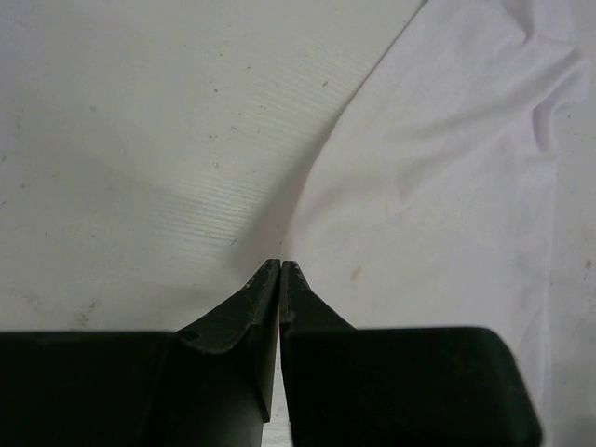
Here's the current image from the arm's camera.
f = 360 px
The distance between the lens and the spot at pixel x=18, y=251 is 16.4 centimeters.
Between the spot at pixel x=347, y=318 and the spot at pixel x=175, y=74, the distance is 18.1 centimeters.
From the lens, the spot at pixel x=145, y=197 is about 19.1 centimeters away.
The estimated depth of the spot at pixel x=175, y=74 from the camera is 20.6 centimeters.
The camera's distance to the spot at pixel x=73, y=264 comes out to 17.3 centimeters.
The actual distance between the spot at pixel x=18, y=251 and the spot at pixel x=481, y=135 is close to 34.3 centimeters.
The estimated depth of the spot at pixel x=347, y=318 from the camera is 23.5 centimeters.
